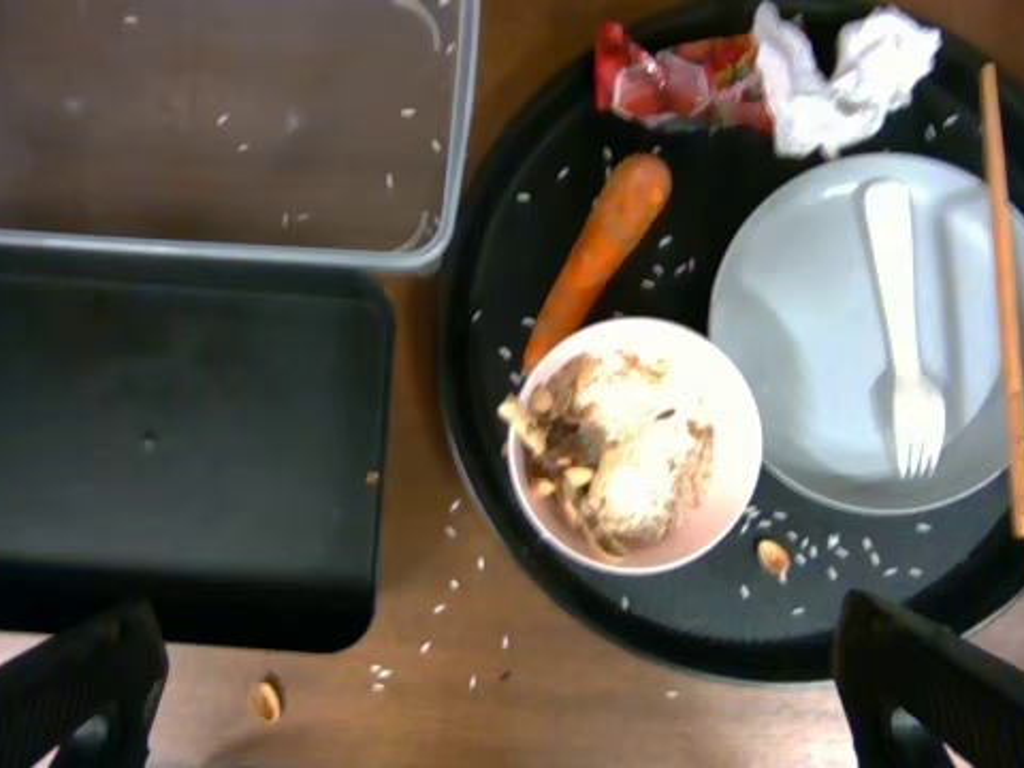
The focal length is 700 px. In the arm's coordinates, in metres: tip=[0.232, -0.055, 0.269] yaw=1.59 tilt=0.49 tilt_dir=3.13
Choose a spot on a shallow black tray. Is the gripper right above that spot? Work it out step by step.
Shallow black tray: at (141, 446)
Spot straight below the gripper: (494, 467)
Offset right in the picture ≈ -0.193 m
Offset up in the picture ≈ 0.008 m
Picture right, in the arm's axes = (cos(yaw), sin(yaw)) = (cos(1.59), sin(1.59)) = (-0.019, 1.000)
Picture up, in the arm's axes = (-sin(yaw), cos(yaw)) = (-1.000, -0.019)
Move = offset right × picture right + offset up × picture up = -0.193 × (-0.019, 1.000) + 0.008 × (-1.000, -0.019) = (-0.004, -0.193) m
Target = tip + move = (0.232, -0.055) + (-0.004, -0.193) = (0.228, -0.248) m
Length of the move = √((-0.004)² + (-0.193)²) = 0.193 m
Lined up (within 0.02 m)? 0.193 ≥ 0.02, so no
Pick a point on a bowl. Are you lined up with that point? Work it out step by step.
Bowl: at (632, 436)
Spot straight below the gripper: (494, 467)
Offset right in the picture ≈ 0.069 m
Offset up in the picture ≈ 0.018 m
Picture right, in the arm's axes = (cos(yaw), sin(yaw)) = (cos(1.59), sin(1.59)) = (-0.019, 1.000)
Picture up, in the arm's axes = (-sin(yaw), cos(yaw)) = (-1.000, -0.019)
Move = offset right × picture right + offset up × picture up = 0.069 × (-0.019, 1.000) + 0.018 × (-1.000, -0.019) = (-0.019, 0.069) m
Target = tip + move = (0.232, -0.055) + (-0.019, 0.069) = (0.213, 0.014) m
Length of the move = √((-0.019)² + 0.069²) = 0.072 m
Lined up (within 0.02 m)? 0.072 ≥ 0.02, so no
